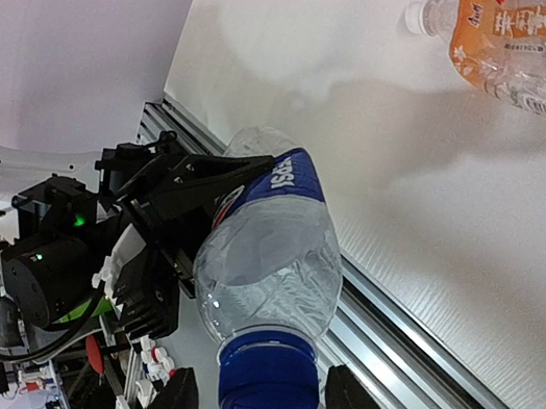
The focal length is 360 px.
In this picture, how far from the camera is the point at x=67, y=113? 59.0 cm.
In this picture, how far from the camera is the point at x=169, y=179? 22.8 cm.
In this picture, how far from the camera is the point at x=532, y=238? 22.5 cm.
